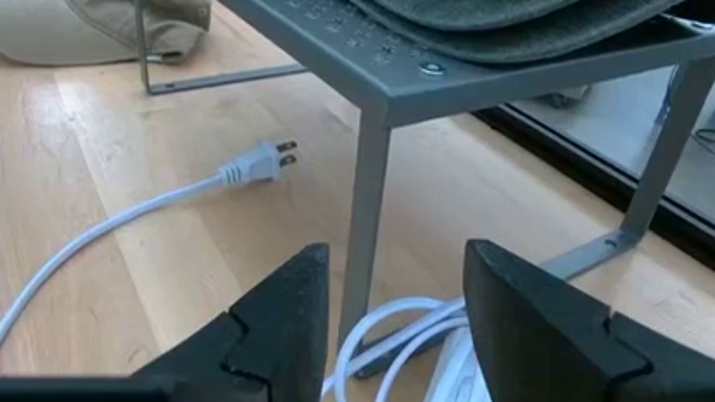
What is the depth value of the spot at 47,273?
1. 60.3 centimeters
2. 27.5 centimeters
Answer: 2. 27.5 centimeters
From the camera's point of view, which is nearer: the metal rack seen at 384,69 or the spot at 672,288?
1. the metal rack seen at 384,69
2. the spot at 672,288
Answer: 1. the metal rack seen at 384,69
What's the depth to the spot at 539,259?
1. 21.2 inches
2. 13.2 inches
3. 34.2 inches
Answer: 2. 13.2 inches
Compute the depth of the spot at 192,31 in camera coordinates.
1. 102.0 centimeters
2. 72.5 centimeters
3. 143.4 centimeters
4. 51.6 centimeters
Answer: 4. 51.6 centimeters
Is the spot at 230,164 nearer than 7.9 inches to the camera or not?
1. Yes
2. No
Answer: 2. No
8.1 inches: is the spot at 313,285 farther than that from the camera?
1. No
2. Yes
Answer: 1. No
